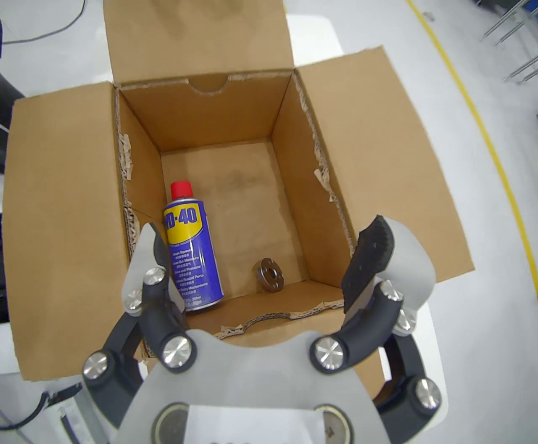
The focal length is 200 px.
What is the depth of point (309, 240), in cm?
33.0
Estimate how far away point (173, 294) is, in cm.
8.5
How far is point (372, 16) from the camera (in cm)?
141.0
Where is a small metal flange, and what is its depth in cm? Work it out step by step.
Position in the image: (269, 275)
Opposite edges: (257, 279), (281, 271)
Span in the image = √((281 − 257)² + (279 − 271)²) = 25 px
True span ≈ 4.3 cm
Distance = focal length × true span / span in the image = 200 × 4.3 / 25 = 34.4 cm
